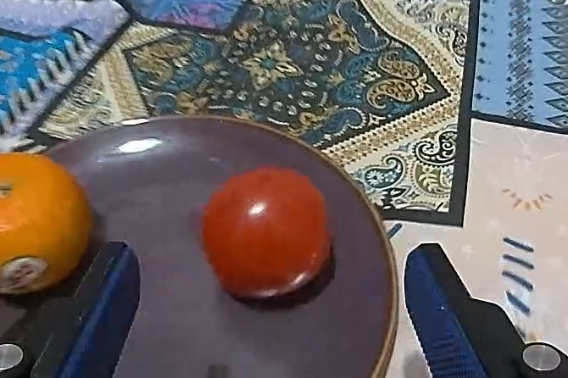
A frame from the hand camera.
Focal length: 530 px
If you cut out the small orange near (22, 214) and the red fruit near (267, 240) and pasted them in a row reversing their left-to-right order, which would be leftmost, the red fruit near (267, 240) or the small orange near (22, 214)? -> the red fruit
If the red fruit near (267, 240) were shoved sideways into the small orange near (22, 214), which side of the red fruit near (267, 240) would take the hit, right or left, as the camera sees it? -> left
